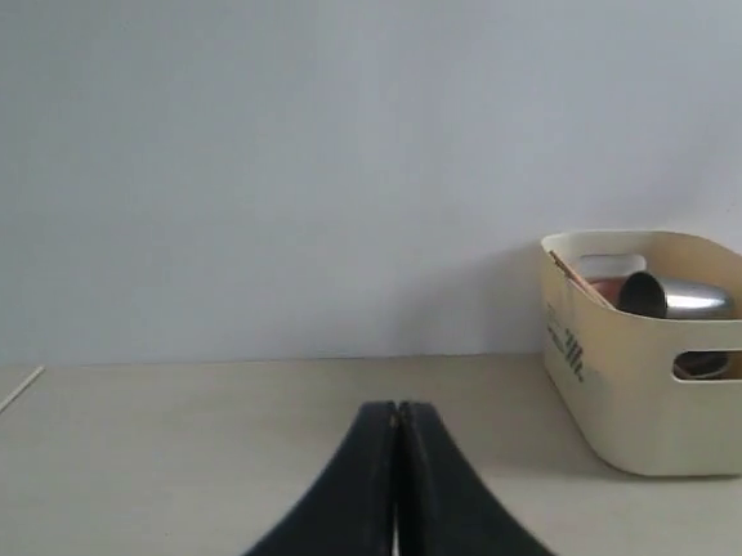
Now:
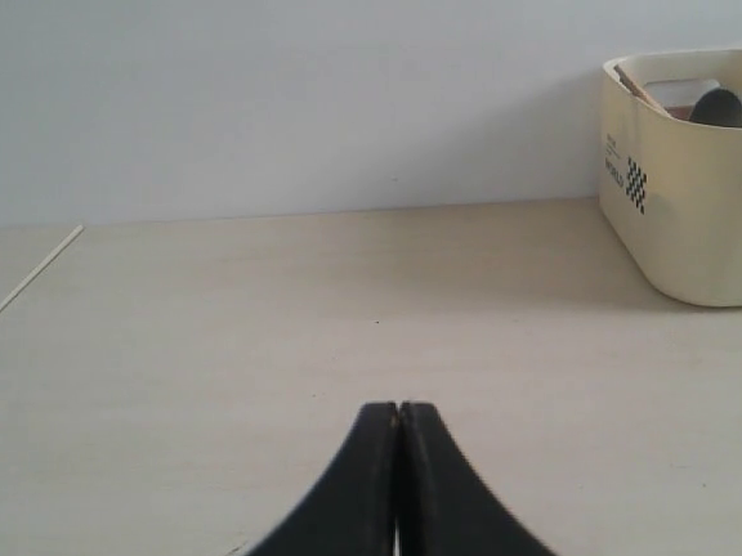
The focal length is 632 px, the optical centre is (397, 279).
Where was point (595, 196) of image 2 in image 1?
[540, 353]
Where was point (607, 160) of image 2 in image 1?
[548, 325]
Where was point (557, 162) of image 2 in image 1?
[504, 322]
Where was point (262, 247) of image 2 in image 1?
[220, 399]
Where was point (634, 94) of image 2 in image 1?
[568, 276]
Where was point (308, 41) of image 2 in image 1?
[278, 210]
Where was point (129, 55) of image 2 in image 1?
[107, 216]
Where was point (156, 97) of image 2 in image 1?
[129, 253]
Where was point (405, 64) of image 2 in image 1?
[365, 233]
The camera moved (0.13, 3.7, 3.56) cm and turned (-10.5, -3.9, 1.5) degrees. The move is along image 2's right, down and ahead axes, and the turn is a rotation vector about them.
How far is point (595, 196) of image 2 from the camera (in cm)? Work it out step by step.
Match in image 1: (540, 353)
Lens distortion: small
Corrected for the turn = (540, 353) rotated by (10.5, 3.9, -1.5) degrees = (586, 233)
Parallax in y = 233 - 196 = 37 px
Pixels from centre = 233 - 279 = -46 px
Depth = (focal length * move down - pixels from centre * move ahead) / parallax = (632 * 3.7 - (-46) * 3.56) / 37 = (2338.4 - (-163.76)) / 37 = 2502.16 / 37 = 67.6 cm
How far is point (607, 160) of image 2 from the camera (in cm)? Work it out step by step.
Match in image 1: (548, 325)
Lens distortion: small
Corrected for the turn = (548, 325) rotated by (10.5, 3.9, -1.5) degrees = (595, 204)
Parallax in y = 204 - 160 = 44 px
Pixels from centre = 204 - 279 = -75 px
Depth = (focal length * move down - pixels from centre * move ahead) / parallax = (632 * 3.7 - (-75) * 3.56) / 44 = (2338.4 - (-267)) / 44 = 2605.4 / 44 = 59.2 cm
